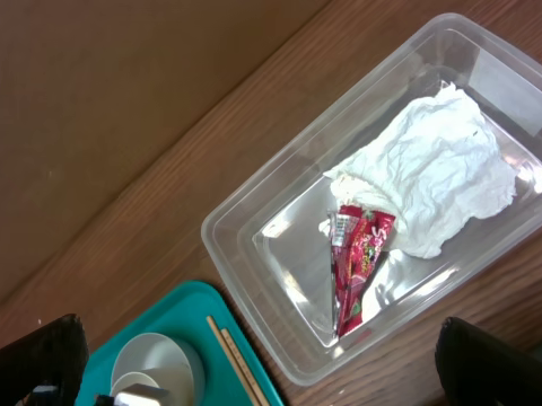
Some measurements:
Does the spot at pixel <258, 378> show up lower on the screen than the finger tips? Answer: yes
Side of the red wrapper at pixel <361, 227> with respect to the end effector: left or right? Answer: right
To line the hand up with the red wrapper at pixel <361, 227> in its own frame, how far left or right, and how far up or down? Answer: 100 mm to the right; 104 mm down
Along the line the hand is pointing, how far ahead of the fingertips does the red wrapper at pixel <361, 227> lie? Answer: 250 mm
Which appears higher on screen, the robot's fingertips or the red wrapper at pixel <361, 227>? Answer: the red wrapper at pixel <361, 227>
